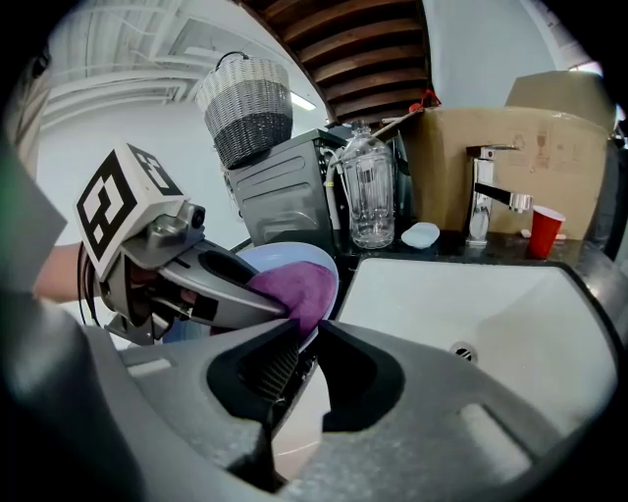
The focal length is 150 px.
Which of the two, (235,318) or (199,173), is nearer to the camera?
(235,318)

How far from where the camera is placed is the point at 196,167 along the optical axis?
4.717ft

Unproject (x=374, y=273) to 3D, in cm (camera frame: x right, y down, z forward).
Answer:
(10.4, 3.8, 22.8)

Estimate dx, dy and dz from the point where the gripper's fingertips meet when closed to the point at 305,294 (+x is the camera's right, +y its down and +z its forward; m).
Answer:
(0.003, -0.013, 0.021)

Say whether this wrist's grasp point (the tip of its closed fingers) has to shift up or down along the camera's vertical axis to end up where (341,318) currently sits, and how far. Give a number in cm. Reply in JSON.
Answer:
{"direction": "down", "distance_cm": 3.1}

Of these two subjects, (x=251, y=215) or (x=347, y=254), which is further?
(x=251, y=215)

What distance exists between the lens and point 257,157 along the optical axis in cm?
53.3

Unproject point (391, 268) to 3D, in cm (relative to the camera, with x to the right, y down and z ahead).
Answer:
(13.3, 3.0, 22.6)

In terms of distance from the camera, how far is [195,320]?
0.084 m

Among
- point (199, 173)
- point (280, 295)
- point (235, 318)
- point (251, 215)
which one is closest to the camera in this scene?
point (235, 318)

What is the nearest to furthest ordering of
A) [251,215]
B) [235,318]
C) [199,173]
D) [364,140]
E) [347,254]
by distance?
[235,318]
[364,140]
[347,254]
[251,215]
[199,173]

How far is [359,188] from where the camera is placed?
228 millimetres

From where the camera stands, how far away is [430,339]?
118 millimetres

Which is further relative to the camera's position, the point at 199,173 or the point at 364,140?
the point at 199,173

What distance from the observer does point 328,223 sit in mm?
542

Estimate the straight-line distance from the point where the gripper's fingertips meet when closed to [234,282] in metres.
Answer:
0.059

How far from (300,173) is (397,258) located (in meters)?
0.422

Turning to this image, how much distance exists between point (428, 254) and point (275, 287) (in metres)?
0.248

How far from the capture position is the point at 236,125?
0.417 m

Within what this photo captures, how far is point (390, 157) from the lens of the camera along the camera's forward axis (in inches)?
7.89

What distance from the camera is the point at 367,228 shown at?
256 millimetres

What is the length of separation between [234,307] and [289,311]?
0.048 meters

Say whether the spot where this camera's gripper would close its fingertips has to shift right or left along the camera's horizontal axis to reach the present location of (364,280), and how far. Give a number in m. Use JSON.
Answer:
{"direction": "right", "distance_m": 0.090}

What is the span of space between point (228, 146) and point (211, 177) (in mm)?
1599

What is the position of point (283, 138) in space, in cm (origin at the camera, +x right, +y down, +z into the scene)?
(-11.0, -45.0, 51.6)

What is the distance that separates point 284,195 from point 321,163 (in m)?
0.194

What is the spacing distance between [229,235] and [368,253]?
6.941 ft
